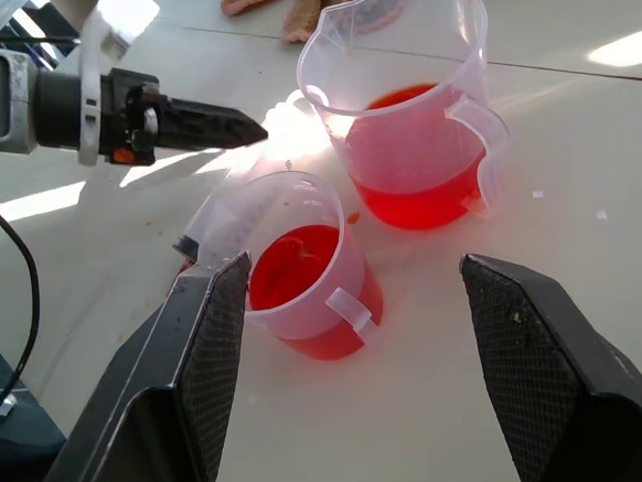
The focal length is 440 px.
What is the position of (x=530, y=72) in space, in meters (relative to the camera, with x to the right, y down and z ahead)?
(0.149, -0.120, 0.308)

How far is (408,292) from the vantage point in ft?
0.82

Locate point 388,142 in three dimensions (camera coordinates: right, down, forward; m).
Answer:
(0.033, -0.048, 0.212)

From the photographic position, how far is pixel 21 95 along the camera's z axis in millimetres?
244

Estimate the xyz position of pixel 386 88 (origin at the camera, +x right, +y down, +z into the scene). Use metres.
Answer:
(0.041, -0.094, 0.268)

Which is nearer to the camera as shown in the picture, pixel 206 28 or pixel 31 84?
pixel 31 84

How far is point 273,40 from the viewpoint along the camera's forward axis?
450mm

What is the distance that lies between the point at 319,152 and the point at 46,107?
0.598 feet

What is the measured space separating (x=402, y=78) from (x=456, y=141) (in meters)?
0.07

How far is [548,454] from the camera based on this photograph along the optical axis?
0.213 feet

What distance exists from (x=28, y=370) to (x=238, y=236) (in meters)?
0.23

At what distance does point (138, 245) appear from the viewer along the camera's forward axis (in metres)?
0.36

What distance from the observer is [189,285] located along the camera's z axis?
7.6cm

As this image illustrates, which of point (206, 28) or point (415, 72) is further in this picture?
point (206, 28)

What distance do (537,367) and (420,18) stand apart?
0.714ft

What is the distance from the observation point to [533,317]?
0.07m

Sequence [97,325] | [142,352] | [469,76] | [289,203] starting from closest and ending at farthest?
[142,352]
[469,76]
[289,203]
[97,325]

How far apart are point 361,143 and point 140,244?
0.734 ft

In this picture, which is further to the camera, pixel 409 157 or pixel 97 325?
pixel 97 325

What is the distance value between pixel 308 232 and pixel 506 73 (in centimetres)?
19.9

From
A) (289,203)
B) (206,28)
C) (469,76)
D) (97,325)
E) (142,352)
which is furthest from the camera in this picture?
(206,28)

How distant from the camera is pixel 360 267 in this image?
0.21 m

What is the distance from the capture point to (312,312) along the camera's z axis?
194 millimetres
